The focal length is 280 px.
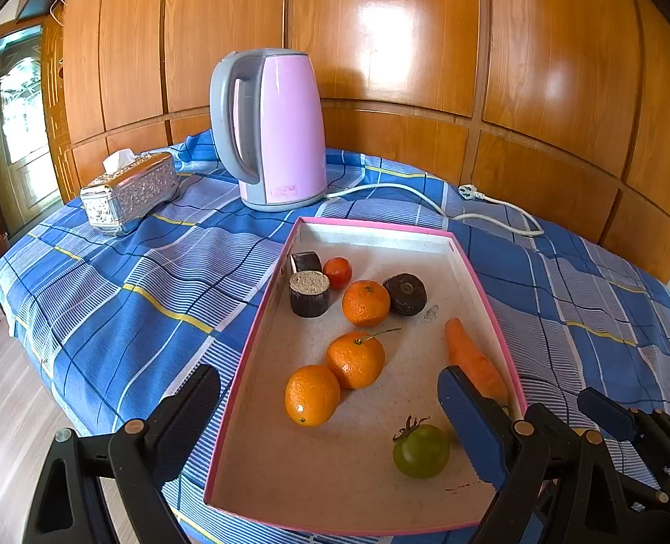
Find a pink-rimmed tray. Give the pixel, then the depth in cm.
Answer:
(257, 334), 19.3 cm

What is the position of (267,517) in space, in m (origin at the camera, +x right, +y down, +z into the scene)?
(-0.037, 0.136, 0.110)

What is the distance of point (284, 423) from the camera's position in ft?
0.528

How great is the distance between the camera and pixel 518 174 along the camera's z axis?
462 mm

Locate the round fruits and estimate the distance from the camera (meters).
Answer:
(355,359), 0.172 meters

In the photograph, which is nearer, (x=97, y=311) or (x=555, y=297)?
(x=97, y=311)

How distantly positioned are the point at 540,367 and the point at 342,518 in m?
0.213

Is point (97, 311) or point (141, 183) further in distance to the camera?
point (141, 183)

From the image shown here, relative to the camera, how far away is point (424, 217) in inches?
14.97

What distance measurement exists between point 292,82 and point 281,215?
19.1 cm

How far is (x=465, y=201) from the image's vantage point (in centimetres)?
49.0

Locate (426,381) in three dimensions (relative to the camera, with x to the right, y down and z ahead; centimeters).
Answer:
(6.9, 8.1, 19.2)

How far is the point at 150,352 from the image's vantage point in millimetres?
196

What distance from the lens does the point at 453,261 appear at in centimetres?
30.4

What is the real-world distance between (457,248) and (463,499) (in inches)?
9.86

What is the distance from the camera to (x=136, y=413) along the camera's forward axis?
0.151 m

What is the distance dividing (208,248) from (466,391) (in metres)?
0.320

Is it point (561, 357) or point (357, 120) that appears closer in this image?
point (561, 357)

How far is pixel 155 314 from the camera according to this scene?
0.753 ft
